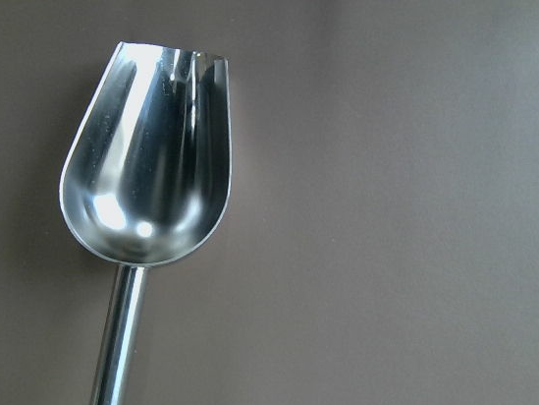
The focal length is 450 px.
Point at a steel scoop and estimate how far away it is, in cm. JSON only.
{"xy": [146, 174], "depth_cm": 27.3}
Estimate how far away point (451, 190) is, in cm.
28.7
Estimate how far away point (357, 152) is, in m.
0.289
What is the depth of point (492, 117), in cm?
28.7
